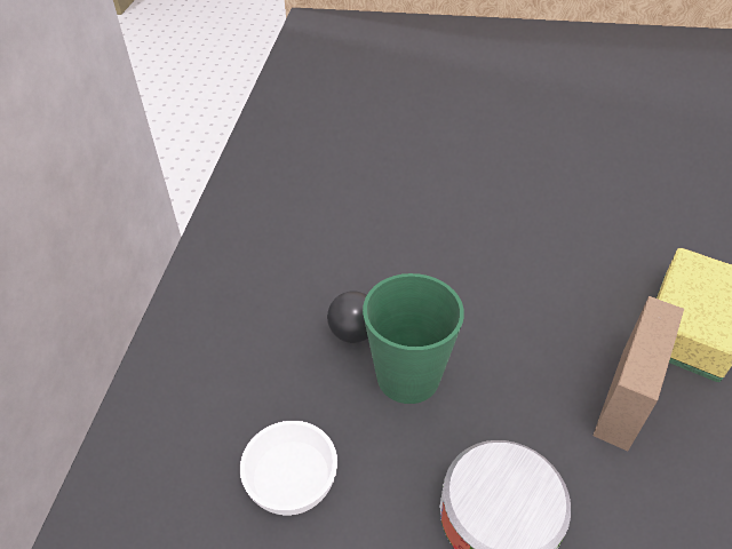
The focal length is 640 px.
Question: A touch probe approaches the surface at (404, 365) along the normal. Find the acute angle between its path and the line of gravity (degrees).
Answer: 82

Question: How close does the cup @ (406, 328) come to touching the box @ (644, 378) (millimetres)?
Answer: 115

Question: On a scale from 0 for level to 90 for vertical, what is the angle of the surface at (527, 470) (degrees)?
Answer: 0

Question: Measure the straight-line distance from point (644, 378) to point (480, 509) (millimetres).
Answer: 148

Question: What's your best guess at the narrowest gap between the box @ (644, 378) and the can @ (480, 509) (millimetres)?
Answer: 60

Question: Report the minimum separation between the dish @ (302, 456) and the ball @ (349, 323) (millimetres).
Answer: 87

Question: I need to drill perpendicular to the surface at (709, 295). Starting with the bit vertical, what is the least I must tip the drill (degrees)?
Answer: 0

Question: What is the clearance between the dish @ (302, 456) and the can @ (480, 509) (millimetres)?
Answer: 75

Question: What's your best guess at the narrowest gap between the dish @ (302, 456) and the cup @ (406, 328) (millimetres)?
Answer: 64

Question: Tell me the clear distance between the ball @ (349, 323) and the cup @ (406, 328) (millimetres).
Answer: 14

